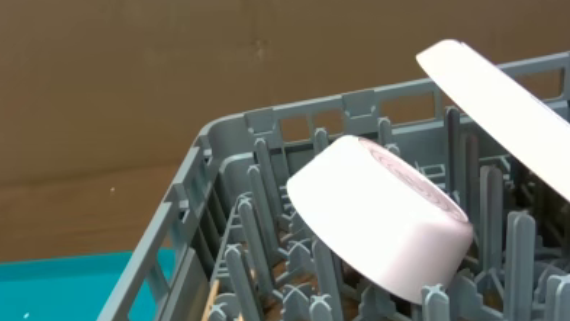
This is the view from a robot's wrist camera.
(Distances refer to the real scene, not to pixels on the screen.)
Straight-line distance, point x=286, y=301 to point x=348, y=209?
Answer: 3.8 inches
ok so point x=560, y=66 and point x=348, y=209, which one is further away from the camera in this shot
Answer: point x=560, y=66
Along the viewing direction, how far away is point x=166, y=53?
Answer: 23.6 inches
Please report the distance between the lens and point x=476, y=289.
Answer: 12.0 inches
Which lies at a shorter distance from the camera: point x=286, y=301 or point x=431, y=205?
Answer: point x=431, y=205
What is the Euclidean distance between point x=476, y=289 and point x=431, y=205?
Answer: 3.4 inches
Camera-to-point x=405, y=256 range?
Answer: 9.9 inches
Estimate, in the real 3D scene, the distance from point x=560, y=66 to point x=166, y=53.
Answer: 16.7 inches
